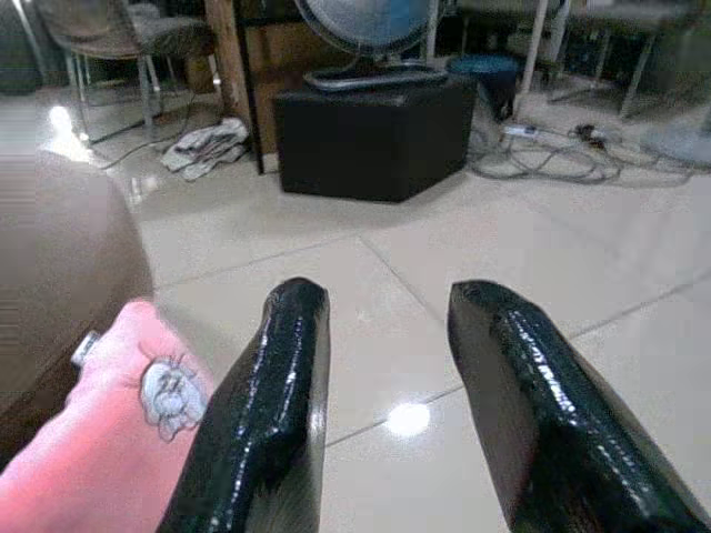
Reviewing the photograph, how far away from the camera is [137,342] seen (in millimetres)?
418

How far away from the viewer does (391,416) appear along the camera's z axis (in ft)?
2.40

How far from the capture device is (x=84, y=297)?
478 millimetres

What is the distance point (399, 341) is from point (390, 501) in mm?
299

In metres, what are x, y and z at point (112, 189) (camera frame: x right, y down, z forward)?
(-0.366, -0.112, 0.677)

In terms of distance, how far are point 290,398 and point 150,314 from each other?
44.7 cm

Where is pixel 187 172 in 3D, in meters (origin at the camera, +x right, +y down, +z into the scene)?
(-0.540, -0.293, 1.445)

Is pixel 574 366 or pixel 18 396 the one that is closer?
pixel 574 366

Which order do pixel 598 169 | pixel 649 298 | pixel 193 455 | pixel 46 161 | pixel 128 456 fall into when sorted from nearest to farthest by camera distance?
1. pixel 193 455
2. pixel 128 456
3. pixel 46 161
4. pixel 649 298
5. pixel 598 169

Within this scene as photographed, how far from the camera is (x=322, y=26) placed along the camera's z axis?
1.12 meters

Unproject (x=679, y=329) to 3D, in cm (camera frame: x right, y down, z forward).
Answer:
(62.7, 12.7, 86.7)

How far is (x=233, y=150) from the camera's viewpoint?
1.51 meters

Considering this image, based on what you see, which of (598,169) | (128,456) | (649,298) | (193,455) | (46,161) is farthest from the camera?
(598,169)

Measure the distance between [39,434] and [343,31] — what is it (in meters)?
1.10

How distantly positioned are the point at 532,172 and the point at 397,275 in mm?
700

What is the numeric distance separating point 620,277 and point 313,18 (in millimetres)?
950

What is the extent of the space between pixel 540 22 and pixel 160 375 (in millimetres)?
1720

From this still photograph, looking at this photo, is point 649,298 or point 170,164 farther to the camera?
point 170,164

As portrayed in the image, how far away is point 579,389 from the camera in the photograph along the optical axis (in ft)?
0.20

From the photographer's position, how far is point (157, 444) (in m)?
0.39

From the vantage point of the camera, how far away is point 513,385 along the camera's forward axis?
2.63 inches

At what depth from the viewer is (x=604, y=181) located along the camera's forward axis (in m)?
1.36

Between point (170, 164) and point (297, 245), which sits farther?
point (170, 164)
